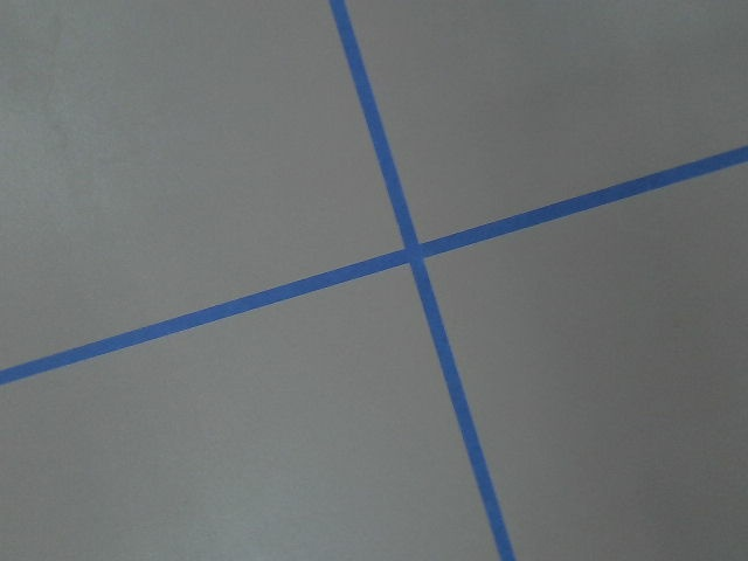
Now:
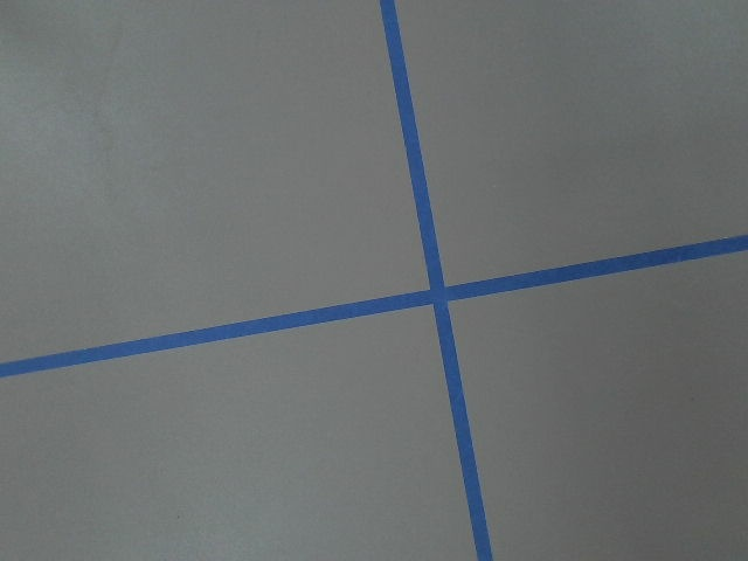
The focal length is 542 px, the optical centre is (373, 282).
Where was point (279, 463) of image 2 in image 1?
[277, 438]
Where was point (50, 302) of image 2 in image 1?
[29, 307]
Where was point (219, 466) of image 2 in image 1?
[218, 449]
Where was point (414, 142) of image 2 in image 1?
[371, 101]
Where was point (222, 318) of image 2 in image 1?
[202, 302]
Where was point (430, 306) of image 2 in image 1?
[407, 265]
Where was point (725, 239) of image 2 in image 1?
[693, 162]
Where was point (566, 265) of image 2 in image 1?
[537, 208]
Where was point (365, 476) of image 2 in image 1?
[363, 440]
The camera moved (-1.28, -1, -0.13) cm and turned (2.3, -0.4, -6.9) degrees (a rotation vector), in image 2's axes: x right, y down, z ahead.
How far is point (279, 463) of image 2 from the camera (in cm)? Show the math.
In image 1: (277, 438)
Lens distortion: small
With the camera's turn undone = (277, 438) rotated by (-2.3, 0.4, 6.9) degrees = (260, 449)
Parallax in x = 260 - 279 = -19 px
Pixels from centre = 260 - 373 = -113 px
Depth = (focal length * move right - pixels from centre * move ahead) / parallax = (542 * (-1.28) - (-113) * (-0.13)) / (-19) = (-693.76 - 14.69) / (-19) = -708.45 / (-19) = 37.3 cm
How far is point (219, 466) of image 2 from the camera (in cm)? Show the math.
In image 1: (218, 449)
Lens distortion: small
With the camera's turn undone = (218, 449) rotated by (-2.3, 0.4, 6.9) degrees = (200, 453)
Parallax in x = 200 - 219 = -19 px
Pixels from centre = 200 - 373 = -173 px
Depth = (focal length * move right - pixels from centre * move ahead) / parallax = (542 * (-1.28) - (-173) * (-0.13)) / (-19) = (-693.76 - 22.49) / (-19) = -716.25 / (-19) = 37.7 cm
